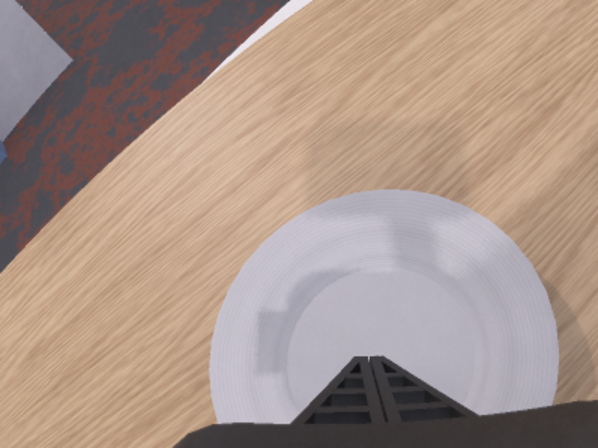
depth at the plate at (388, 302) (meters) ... 0.188
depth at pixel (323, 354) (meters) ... 0.189
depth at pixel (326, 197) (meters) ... 0.225
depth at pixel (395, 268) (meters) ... 0.193
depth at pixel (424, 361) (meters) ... 0.172
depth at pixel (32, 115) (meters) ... 1.959
